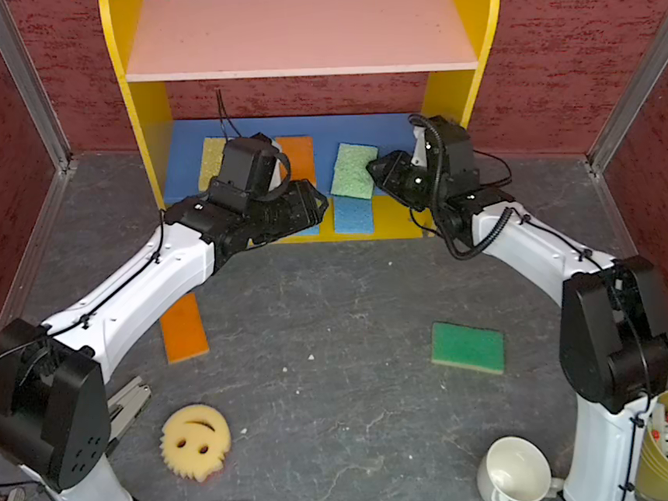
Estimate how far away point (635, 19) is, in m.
1.029
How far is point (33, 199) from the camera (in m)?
1.176
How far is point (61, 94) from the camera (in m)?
1.157
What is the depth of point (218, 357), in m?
0.938
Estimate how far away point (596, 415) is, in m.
0.581
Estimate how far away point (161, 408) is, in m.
0.880
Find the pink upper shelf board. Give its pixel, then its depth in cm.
(330, 32), 83.4 cm
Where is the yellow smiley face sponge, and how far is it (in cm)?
(196, 439), 82.2 cm
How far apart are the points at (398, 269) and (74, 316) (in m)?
0.681
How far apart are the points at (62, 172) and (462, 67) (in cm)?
90.0
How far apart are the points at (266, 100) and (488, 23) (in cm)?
52.5
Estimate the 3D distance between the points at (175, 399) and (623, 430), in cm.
62.5
